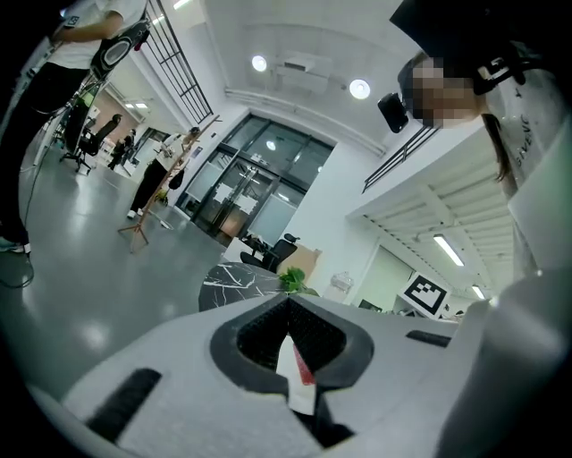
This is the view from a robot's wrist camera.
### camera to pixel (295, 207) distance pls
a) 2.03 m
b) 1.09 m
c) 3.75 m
c

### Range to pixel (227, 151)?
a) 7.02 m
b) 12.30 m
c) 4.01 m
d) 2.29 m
c

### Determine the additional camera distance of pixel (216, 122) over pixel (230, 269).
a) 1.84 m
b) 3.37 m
b

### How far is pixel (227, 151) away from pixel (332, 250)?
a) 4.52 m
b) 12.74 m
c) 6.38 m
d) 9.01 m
a

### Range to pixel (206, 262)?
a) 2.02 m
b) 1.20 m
a

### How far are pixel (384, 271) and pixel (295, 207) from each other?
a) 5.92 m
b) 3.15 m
b

